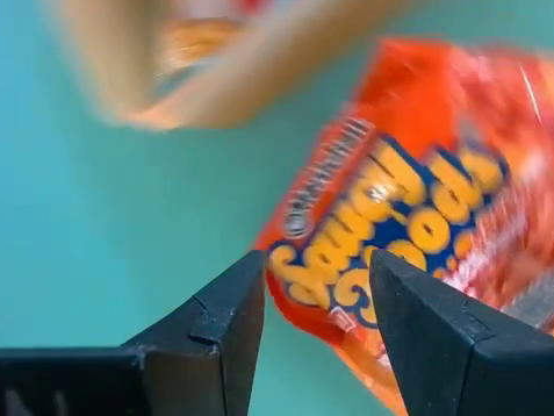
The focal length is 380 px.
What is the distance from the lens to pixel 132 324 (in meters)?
0.220

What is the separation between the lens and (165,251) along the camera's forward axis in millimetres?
213

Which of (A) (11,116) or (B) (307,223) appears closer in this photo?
(B) (307,223)

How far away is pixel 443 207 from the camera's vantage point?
4.72 inches

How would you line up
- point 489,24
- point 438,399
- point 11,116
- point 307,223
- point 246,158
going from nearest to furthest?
1. point 438,399
2. point 307,223
3. point 489,24
4. point 246,158
5. point 11,116

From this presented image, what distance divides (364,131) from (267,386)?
137 mm

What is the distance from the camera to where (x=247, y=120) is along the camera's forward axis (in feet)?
0.641

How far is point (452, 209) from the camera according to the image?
0.391ft

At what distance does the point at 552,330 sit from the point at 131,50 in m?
0.213

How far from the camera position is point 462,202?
0.388 feet

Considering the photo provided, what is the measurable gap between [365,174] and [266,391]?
0.127 meters

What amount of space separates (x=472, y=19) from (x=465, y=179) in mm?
87

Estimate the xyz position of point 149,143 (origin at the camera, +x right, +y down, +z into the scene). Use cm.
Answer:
(-7.2, -3.6, 21.6)

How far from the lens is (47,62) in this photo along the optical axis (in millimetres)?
242

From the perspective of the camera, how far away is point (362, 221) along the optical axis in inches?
5.05

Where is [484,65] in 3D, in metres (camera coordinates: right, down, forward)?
(0.067, -0.046, 0.120)

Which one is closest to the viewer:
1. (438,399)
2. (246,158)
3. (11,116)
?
(438,399)

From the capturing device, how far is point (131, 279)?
220 millimetres

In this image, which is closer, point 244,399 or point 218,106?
point 244,399

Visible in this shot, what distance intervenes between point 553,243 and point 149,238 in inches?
7.42

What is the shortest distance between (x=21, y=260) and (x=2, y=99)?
0.107 metres

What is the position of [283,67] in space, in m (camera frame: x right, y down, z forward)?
(0.003, -0.060, 0.162)

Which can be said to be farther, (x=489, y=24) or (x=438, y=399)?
(x=489, y=24)
